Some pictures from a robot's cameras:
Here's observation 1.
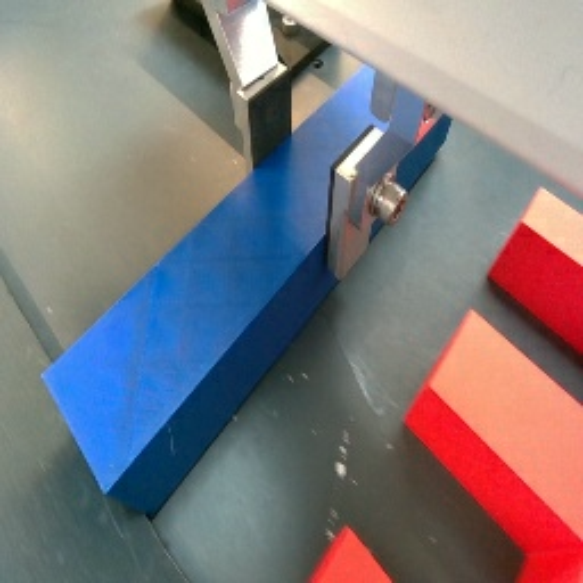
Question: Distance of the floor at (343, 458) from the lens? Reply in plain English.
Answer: 13.5 cm from the camera.

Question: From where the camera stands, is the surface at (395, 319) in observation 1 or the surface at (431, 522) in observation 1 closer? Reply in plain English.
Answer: That would be the surface at (431, 522) in observation 1.

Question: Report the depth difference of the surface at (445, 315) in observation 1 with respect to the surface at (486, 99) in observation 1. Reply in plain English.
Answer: That's about 10.0 cm.

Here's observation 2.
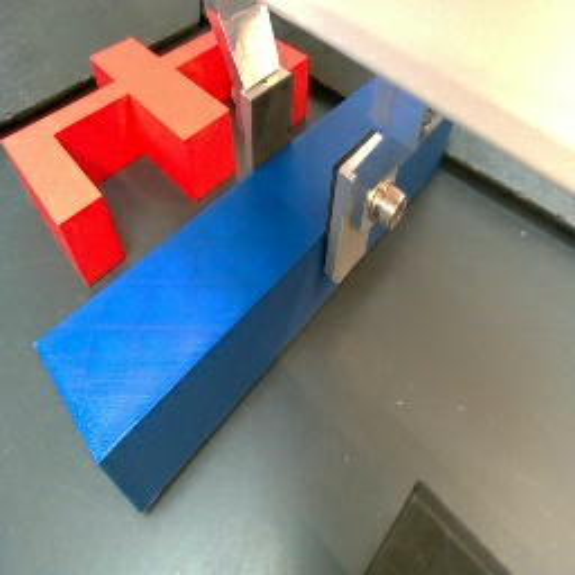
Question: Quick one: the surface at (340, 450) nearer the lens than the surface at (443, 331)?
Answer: Yes

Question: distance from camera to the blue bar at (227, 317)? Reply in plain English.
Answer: Its depth is about 12.2 cm.

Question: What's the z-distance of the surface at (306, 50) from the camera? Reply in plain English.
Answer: About 25.1 cm from the camera.

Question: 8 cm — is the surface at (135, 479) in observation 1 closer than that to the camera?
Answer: No

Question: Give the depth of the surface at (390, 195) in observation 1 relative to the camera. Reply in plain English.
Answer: Around 12.1 cm.

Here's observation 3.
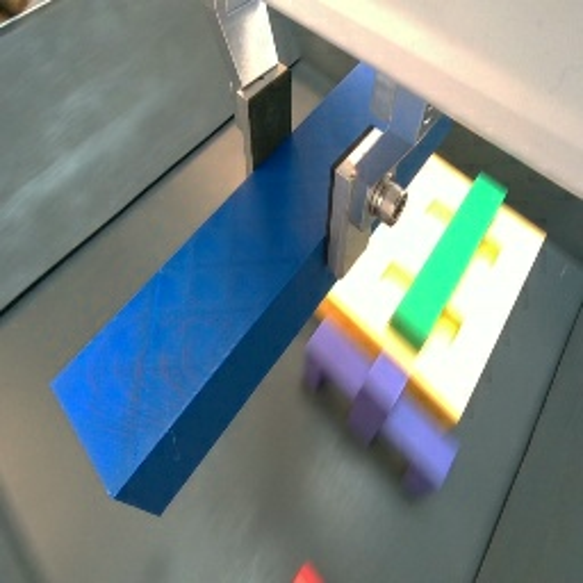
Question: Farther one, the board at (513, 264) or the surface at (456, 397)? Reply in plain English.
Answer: The board at (513, 264).

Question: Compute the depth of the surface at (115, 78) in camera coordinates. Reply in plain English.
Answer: Close to 49.7 cm.

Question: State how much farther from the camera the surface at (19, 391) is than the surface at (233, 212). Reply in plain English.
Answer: Something like 27.4 cm.

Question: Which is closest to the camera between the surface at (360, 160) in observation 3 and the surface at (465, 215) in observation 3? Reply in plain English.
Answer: I'd say the surface at (360, 160) in observation 3.

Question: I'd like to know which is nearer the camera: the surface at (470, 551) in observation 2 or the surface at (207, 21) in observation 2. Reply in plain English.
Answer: I'd say the surface at (470, 551) in observation 2.

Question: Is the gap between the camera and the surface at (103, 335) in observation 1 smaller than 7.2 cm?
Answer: No

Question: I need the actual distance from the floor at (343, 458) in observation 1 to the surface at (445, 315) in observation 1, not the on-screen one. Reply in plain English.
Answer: Straight line: 6.9 cm.

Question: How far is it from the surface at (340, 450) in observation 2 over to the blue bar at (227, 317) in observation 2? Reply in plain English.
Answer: Close to 5.5 cm.

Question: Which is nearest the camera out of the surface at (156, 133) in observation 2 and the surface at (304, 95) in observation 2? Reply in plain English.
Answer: Should be the surface at (156, 133) in observation 2.

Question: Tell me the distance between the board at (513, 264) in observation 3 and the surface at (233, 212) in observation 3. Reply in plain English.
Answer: Looks like 41.3 cm.

